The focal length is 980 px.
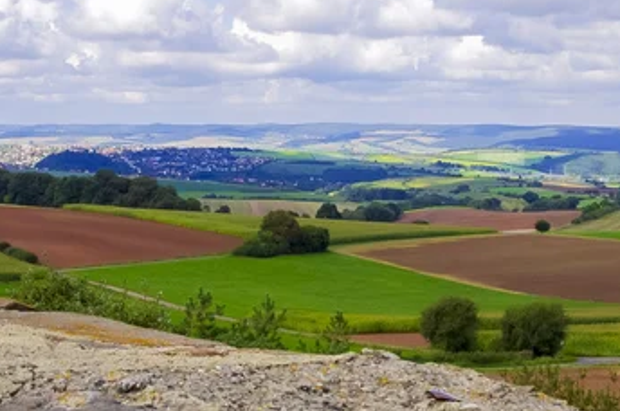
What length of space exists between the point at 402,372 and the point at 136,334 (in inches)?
239

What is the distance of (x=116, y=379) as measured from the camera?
28.9 feet

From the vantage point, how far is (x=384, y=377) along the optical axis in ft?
31.6

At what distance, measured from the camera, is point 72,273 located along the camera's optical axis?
7461 centimetres

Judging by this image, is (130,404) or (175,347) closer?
(130,404)

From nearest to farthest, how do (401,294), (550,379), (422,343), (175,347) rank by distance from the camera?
(175,347)
(550,379)
(422,343)
(401,294)

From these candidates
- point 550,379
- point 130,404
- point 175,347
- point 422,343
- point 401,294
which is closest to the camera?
point 130,404

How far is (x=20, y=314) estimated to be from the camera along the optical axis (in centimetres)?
1526

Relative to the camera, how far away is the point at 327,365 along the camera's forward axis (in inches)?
395

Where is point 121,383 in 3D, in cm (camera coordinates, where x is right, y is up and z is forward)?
(-166, -156, 859)

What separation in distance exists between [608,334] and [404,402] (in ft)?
187

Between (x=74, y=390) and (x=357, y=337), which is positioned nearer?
(x=74, y=390)

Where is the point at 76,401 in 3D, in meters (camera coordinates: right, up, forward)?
(-1.94, -1.63, 8.10)

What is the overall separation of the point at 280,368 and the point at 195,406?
6.18 feet

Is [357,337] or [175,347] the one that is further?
[357,337]

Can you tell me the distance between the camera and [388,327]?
214 ft

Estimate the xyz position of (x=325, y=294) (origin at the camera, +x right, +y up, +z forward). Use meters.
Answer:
(1.22, -7.16, 78.70)

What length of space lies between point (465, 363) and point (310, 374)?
46534mm

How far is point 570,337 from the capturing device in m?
61.8

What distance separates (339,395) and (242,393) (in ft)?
3.18

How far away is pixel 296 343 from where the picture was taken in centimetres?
5699

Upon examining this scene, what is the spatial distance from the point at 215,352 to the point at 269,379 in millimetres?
2407

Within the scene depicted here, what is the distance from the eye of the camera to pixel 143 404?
808cm
